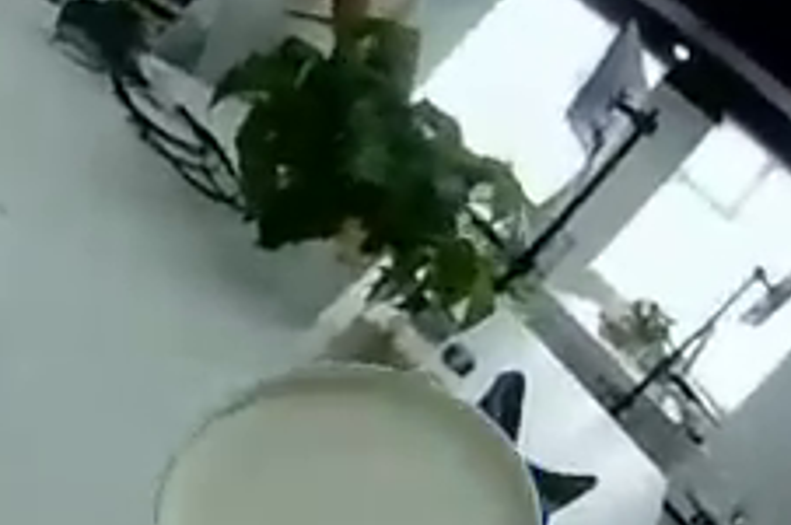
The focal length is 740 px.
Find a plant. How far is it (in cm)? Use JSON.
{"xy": [344, 159], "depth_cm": 71.7}
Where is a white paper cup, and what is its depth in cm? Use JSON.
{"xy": [344, 519], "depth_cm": 9.1}
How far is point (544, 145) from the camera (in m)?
5.653
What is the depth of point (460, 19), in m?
6.208
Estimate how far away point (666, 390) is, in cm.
323.9
